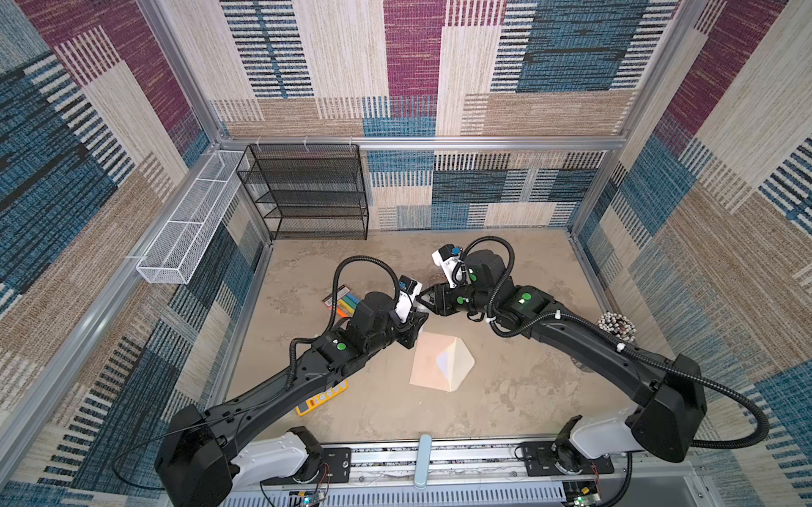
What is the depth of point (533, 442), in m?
0.772
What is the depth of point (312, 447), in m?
0.647
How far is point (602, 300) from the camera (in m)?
1.082
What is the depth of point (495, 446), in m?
0.783
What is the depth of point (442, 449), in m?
0.783
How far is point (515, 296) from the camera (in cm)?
57.5
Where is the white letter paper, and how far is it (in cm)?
(445, 360), 91.5 cm
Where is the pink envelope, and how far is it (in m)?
(441, 362), 0.910 m
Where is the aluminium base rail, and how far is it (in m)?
(497, 471), 0.744 m
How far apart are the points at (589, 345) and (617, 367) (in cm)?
4.4
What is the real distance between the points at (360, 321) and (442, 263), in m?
0.221
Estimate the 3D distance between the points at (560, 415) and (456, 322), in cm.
36.0
